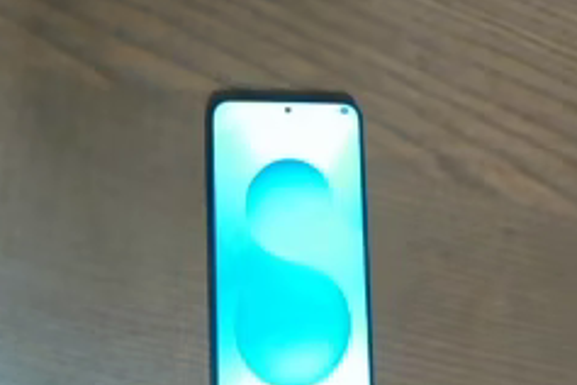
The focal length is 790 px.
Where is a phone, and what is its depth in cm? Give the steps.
Position in the image: (286, 135)
Edge pixels: (211, 276), (366, 269)
Apparent size = sqrt((366 - 211)^2 + (276 - 269)^2) = 155 px
Real size: about 7.3 cm
Depth = focal length * real size / apparent size = 790 * 7.3 / 155 = 37.2 cm
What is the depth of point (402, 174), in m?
0.390
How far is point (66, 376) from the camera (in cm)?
32.6
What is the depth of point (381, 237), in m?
0.381
